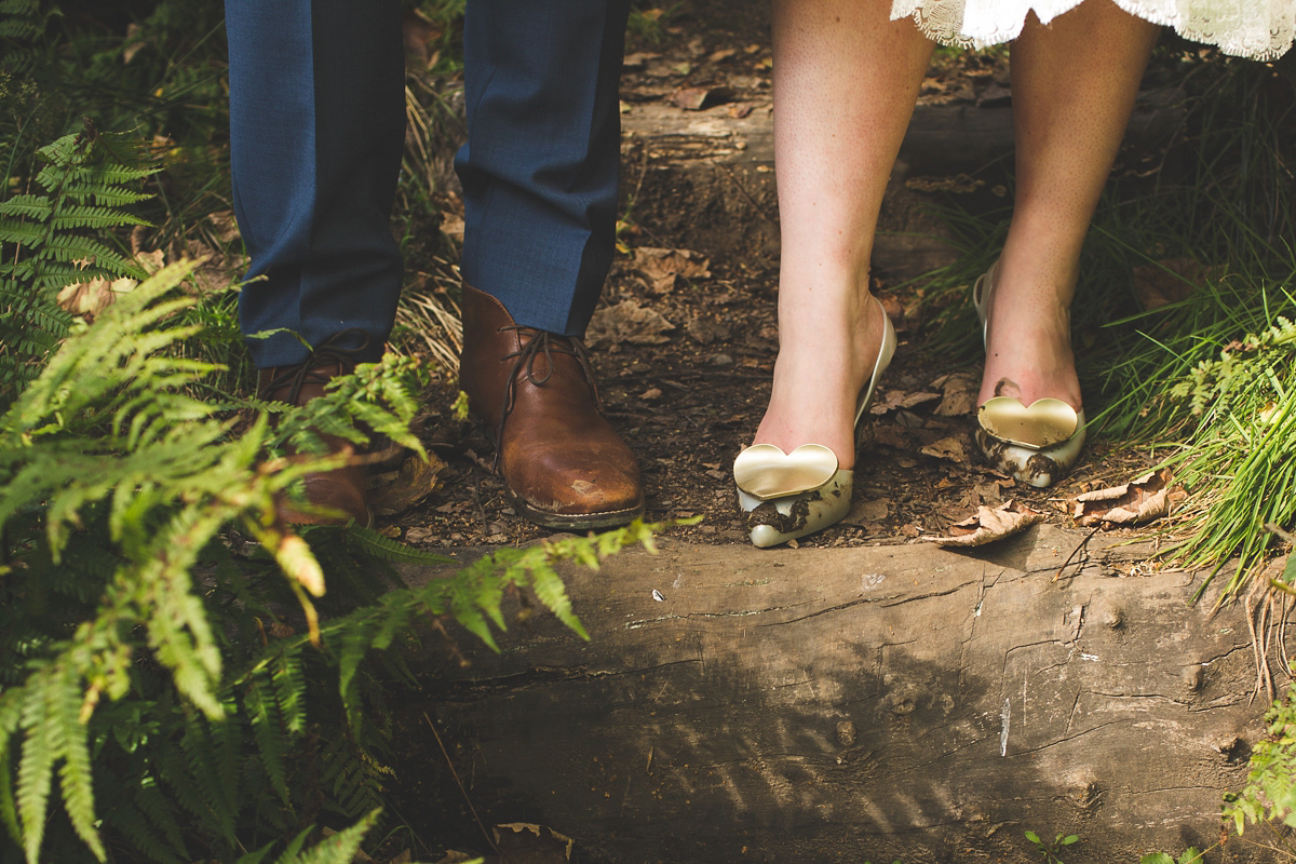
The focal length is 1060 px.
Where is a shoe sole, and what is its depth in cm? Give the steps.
Position in the image: (576, 517)
Edge pixels: (517, 512), (642, 515)
Apparent size = √((642 − 517)² + (515 − 512)²) = 125 px
Physical size ≈ 8.4 cm
Distance from the camera = focal length × physical size ÷ apparent size = 1060 × 8.4 ÷ 125 = 71.2 cm
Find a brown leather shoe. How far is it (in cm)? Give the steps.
Position in the image: (544, 422)
Edge pixels: (464, 285), (609, 526)
Apparent size = √((609 − 464)² + (526 − 285)²) = 281 px
Physical size ≈ 20.4 cm
Distance from the camera = focal length × physical size ÷ apparent size = 1060 × 20.4 ÷ 281 = 77.0 cm
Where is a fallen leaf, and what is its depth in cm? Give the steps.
Position in the image: (990, 525)
Edge pixels: (932, 541), (1042, 513)
Apparent size = √((1042 − 932)² + (541 − 513)²) = 114 px
Physical size ≈ 7.6 cm
Distance from the camera = focal length × physical size ÷ apparent size = 1060 × 7.6 ÷ 114 = 70.7 cm
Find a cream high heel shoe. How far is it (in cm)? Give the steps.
Position in the image: (801, 475)
Edge pixels: (752, 540), (894, 328)
Apparent size = √((894 − 752)² + (540 − 328)²) = 255 px
Physical size ≈ 17.2 cm
Distance from the camera = focal length × physical size ÷ apparent size = 1060 × 17.2 ÷ 255 = 71.5 cm
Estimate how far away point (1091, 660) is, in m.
0.69
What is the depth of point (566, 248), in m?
0.79
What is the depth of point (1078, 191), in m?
0.79
